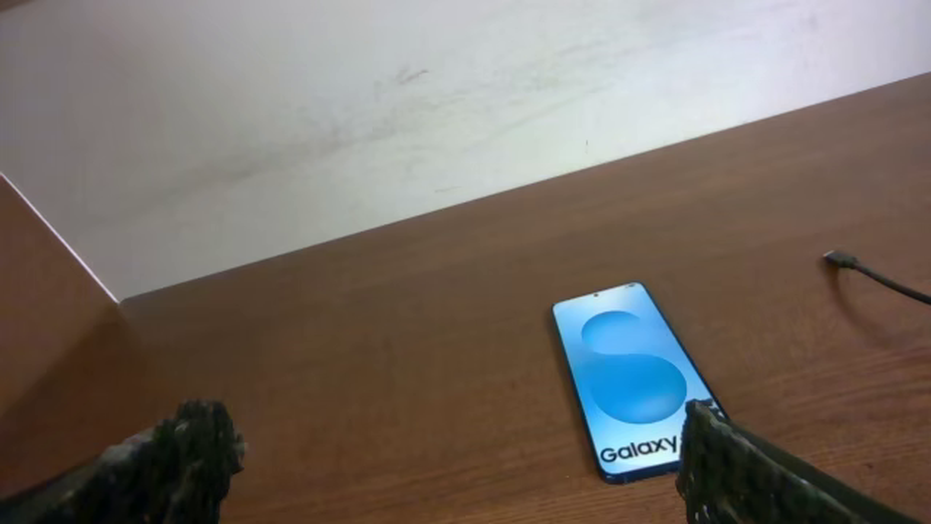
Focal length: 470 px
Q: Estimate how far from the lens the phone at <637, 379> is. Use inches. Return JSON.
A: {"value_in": 11.7}
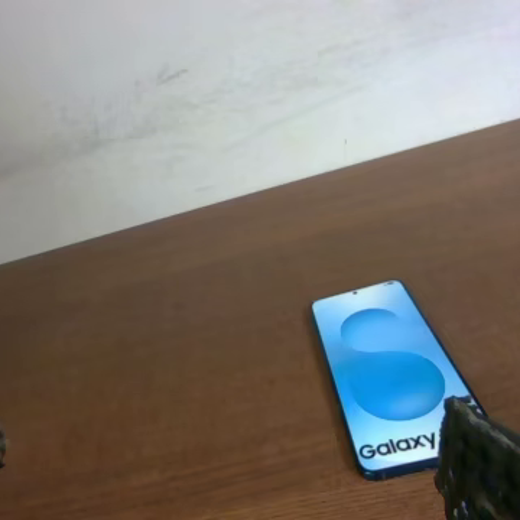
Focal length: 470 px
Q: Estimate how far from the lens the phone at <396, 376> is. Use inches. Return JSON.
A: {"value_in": 11.7}
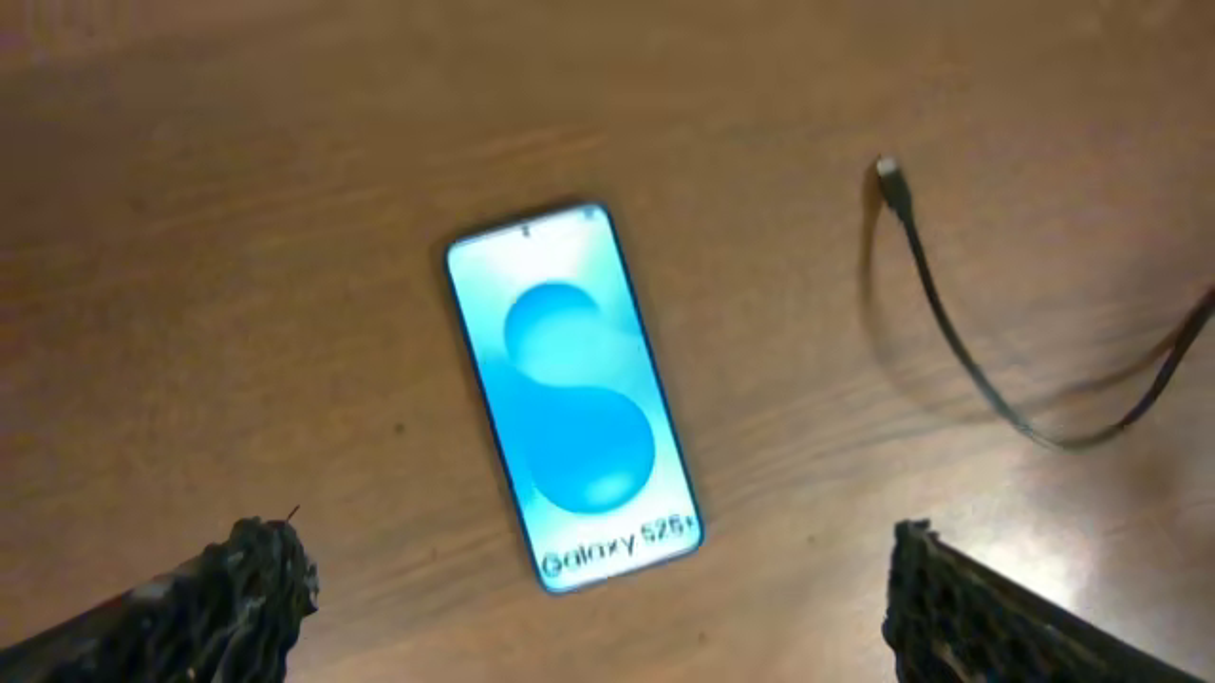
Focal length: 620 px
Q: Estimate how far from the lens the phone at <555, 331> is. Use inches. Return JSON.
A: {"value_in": 10.5}
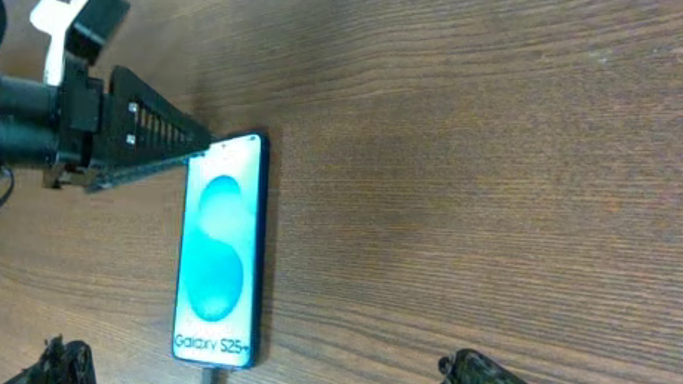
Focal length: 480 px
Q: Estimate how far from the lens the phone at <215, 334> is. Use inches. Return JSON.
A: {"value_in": 12.5}
